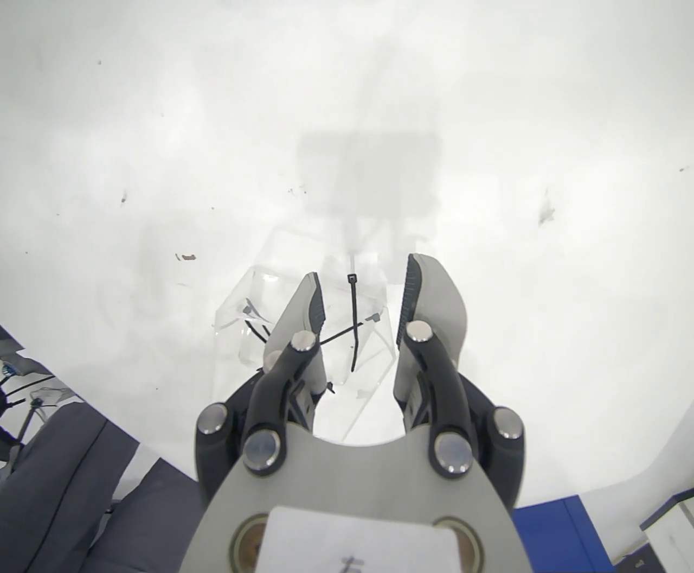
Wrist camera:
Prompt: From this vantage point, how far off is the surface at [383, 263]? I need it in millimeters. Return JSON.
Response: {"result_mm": 153}

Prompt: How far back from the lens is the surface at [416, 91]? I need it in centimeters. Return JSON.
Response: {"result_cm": 11.0}

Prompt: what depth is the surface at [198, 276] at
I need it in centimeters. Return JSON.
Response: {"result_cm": 15.7}

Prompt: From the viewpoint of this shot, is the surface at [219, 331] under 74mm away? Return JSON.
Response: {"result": false}

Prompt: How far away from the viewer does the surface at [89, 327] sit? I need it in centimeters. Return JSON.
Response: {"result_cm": 17.8}

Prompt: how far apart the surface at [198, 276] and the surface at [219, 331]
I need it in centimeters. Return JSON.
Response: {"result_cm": 4.6}

